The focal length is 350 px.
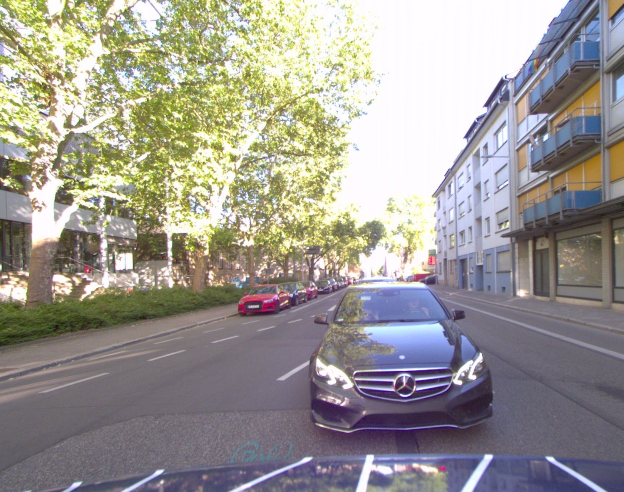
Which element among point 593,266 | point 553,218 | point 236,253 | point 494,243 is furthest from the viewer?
point 236,253

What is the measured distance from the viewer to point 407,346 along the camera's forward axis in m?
3.54

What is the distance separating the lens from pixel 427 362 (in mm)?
3167

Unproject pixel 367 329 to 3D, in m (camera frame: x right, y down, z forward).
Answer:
(0.87, 1.27, 5.19)

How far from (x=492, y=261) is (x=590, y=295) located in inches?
464

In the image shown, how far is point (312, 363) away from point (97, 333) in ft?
35.1

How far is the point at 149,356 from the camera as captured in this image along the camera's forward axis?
889 centimetres

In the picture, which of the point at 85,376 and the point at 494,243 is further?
the point at 494,243

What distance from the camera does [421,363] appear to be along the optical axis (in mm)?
3074

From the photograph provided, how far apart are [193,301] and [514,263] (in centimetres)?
1828

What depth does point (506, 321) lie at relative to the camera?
11.1m

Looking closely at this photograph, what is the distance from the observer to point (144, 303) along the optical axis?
15952 mm

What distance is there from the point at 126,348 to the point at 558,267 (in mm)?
17290

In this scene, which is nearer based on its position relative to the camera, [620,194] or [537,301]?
[620,194]

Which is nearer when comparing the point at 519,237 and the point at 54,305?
the point at 54,305

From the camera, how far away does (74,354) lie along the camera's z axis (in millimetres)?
9366

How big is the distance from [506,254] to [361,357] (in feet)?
71.6

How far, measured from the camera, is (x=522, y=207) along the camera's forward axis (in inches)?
742

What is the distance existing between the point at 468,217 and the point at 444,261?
12.6m

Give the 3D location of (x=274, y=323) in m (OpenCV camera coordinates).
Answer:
(-1.36, 3.08, 14.02)

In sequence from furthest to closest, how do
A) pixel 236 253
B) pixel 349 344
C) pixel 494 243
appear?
pixel 236 253
pixel 494 243
pixel 349 344

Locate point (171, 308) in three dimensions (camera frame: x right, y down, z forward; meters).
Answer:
(-5.85, 2.77, 16.22)

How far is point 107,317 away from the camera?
43.2 feet
